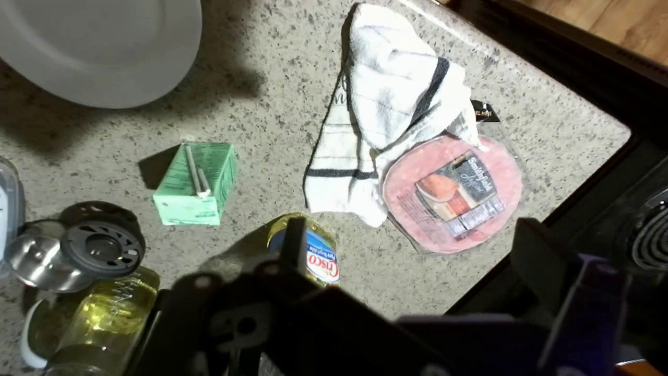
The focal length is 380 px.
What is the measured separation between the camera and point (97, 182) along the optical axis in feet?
1.661

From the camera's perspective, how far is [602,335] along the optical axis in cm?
8.2

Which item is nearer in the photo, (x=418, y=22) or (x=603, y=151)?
(x=418, y=22)

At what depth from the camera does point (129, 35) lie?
1.301ft

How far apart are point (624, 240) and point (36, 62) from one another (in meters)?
0.765

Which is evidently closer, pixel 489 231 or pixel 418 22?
pixel 418 22

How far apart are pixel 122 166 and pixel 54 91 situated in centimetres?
11.6

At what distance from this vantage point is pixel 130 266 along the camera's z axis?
0.507 m

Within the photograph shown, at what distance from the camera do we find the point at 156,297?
2.029 feet

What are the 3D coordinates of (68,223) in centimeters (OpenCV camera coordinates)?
(-37.7, 4.9, 53.9)

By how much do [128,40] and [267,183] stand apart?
22.7 centimetres

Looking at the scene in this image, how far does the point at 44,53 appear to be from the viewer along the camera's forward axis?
0.398m

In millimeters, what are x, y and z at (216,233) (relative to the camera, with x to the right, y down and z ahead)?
(-179, 66, 570)

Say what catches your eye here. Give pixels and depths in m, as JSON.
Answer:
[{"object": "white towel", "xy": [396, 78], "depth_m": 0.400}, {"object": "metal bowl", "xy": [44, 256], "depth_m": 0.518}, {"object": "white plate", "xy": [104, 57], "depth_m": 0.406}, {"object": "green carton", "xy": [195, 182], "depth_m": 0.409}]

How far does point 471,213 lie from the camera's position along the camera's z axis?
0.538 metres

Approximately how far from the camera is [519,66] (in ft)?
1.454

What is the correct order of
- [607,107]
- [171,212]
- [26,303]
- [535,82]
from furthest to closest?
[26,303] → [607,107] → [535,82] → [171,212]

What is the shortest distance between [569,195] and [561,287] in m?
0.504
